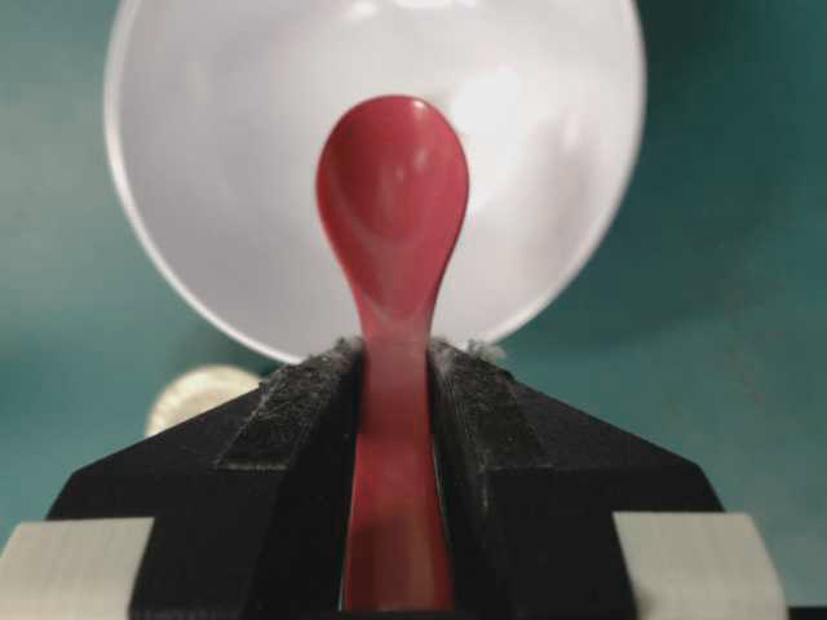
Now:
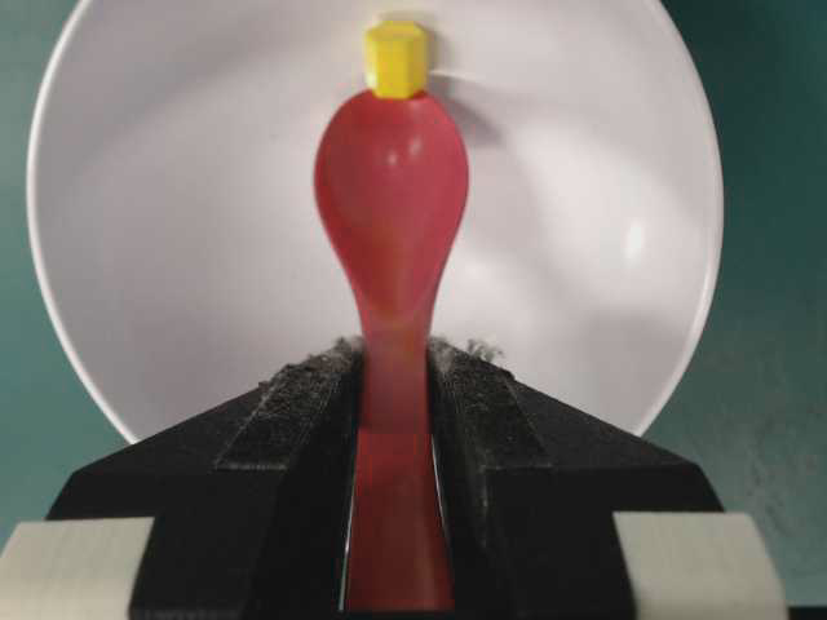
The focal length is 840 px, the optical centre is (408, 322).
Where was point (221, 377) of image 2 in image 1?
[270, 231]
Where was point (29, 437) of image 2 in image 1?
[117, 332]
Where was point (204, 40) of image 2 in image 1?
out of view
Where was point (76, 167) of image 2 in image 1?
[153, 50]
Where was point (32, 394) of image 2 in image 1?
[121, 293]
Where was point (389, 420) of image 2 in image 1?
moved
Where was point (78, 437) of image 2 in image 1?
[158, 329]
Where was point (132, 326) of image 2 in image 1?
[197, 183]
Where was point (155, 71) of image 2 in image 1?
out of view
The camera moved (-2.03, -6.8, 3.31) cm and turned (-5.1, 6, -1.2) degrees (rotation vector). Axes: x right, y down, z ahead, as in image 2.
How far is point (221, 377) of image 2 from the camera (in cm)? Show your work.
Match in image 1: (270, 231)
Lens distortion: small
With the camera's turn undone = (270, 231) rotated by (5.1, -6, 1.2) degrees = (178, 147)
Disparity in y = 147 - 377 = -230 px
Pixels from centre = 147 - 322 = -175 px
Depth = (focal length · move down - pixels from centre · move ahead) / disparity = (840 · (-6.8) - (-175) · 3.31) / (-230) = (-5712 - (-579.25)) / (-230) = -5132.75 / (-230) = 22.3 cm
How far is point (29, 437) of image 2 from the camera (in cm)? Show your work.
Match in image 1: (117, 332)
Lens distortion: small
With the camera's turn undone = (117, 332) rotated by (5.1, -6, 1.2) degrees = (14, 248)
Disparity in y = 248 - 437 = -189 px
Pixels from centre = 248 - 322 = -74 px
Depth = (focal length · move down - pixels from centre · move ahead) / disparity = (840 · (-6.8) - (-74) · 3.31) / (-189) = (-5712 - (-244.94)) / (-189) = -5467.06 / (-189) = 28.9 cm
